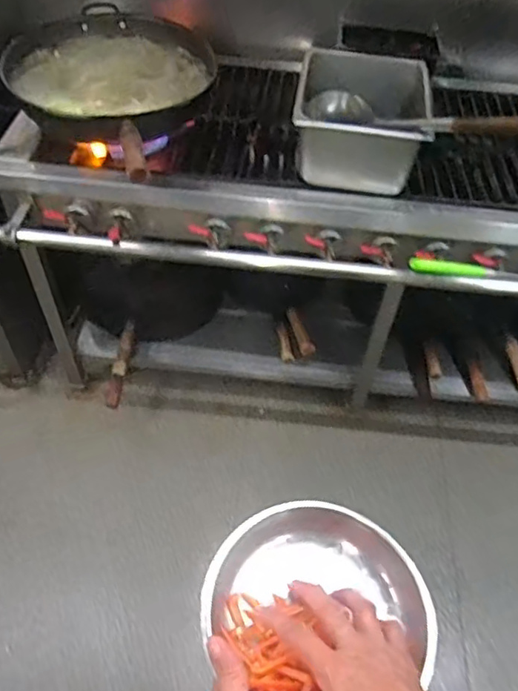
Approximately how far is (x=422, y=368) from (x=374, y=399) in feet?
0.55

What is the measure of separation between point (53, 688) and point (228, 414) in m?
0.80

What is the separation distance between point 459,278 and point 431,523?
78.8 centimetres

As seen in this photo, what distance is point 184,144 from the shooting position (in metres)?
1.25

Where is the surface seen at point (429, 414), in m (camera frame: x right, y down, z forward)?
(0.497, 0.200, 1.678)

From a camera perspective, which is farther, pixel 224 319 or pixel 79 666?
pixel 224 319

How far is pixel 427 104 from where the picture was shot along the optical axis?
3.705ft

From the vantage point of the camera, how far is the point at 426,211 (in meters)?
1.19

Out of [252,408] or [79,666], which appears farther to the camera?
[252,408]

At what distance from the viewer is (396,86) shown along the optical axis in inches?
48.13

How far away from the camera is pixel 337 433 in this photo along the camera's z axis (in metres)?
1.71

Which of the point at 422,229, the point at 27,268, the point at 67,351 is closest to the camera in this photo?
the point at 422,229

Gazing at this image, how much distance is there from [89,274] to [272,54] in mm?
742

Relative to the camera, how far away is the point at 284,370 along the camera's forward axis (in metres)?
1.67

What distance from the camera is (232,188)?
1.26 meters

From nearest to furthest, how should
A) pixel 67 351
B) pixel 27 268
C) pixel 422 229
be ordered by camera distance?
pixel 422 229, pixel 27 268, pixel 67 351

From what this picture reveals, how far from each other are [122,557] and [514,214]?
121.1 centimetres

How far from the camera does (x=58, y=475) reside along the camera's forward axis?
5.636 ft

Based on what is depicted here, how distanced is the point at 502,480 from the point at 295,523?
4.200ft

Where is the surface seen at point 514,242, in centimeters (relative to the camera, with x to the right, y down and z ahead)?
(53.3, -21.3, 120.4)

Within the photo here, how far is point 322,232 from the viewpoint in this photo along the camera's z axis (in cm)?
115.1

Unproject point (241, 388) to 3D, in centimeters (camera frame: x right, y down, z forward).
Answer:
(-5.1, 12.8, 173.7)
